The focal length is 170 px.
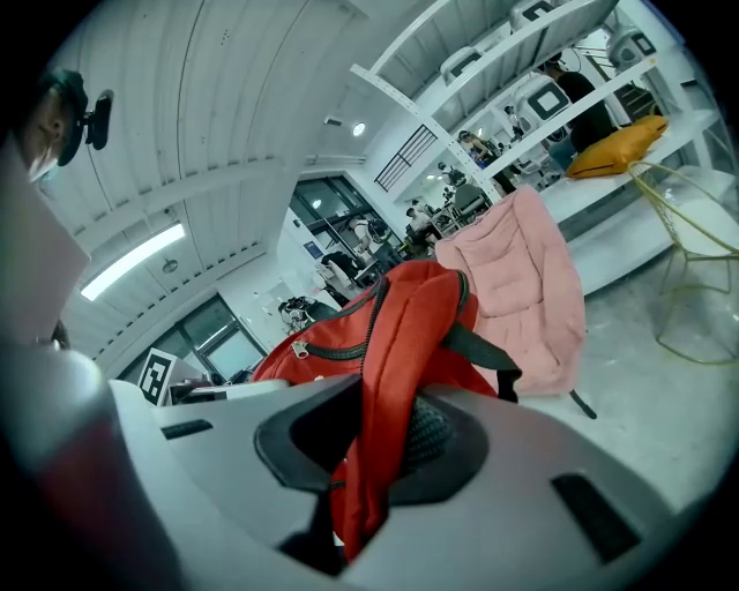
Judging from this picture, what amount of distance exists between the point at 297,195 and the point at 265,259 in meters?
2.278

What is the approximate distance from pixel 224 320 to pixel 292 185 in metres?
2.301

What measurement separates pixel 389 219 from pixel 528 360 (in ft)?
16.447

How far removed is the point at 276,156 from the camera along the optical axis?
157.9cm

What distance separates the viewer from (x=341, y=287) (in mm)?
3419

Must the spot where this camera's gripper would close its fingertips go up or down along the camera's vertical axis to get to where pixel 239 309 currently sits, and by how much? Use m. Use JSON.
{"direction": "down", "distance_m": 0.220}

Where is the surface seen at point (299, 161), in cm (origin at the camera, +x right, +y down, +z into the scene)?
(-86.7, -156.7, 171.7)

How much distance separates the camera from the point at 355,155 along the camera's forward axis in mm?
4878

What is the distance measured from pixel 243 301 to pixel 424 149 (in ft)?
18.506

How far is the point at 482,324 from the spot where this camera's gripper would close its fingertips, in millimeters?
840

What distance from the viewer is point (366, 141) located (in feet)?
14.910

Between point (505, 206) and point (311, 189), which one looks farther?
point (311, 189)

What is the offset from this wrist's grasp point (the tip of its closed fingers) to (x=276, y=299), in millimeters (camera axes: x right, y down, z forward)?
(-1402, 66, 2281)

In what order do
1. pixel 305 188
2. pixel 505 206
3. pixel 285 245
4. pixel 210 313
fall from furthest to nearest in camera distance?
pixel 305 188, pixel 285 245, pixel 210 313, pixel 505 206

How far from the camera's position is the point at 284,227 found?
10.643ft

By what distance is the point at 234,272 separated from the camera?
237.1cm

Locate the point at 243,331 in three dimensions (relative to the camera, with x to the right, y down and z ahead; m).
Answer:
(-2.068, 0.650, 2.393)

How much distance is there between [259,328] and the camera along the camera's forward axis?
2135mm

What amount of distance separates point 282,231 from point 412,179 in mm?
3907

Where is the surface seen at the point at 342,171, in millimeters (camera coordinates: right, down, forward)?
(-900, -3662, 4664)

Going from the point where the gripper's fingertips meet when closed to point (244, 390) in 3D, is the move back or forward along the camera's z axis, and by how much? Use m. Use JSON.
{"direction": "forward", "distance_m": 0.023}

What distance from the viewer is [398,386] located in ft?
0.285

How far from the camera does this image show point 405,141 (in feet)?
13.296

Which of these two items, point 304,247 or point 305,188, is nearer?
point 304,247

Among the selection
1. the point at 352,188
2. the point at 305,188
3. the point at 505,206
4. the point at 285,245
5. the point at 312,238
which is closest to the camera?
the point at 505,206

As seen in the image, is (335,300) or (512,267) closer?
(512,267)

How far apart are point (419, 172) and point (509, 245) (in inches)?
196.89
